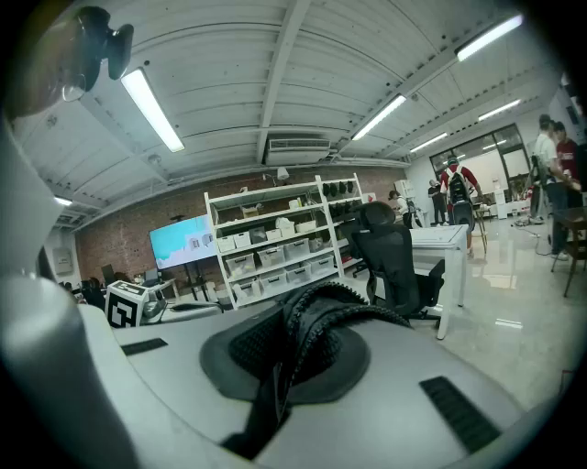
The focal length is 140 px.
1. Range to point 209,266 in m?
2.38
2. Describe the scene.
A wide-angle view shows a large indoor room with a white beamed ceiling, strip lights and a brick wall. White shelves holding bins and boxes stand in the middle, with a lit screen to the left and a black office chair and white desk to the right. Several people stand on the right side, and a pale surface with a black ridged object fills the foreground.
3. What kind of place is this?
An indoor office or workshop
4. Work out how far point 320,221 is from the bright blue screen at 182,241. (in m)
2.90
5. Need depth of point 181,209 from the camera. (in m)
2.40
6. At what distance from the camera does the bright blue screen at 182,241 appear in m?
2.14
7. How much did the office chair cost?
The photo can't show what the chair cost.
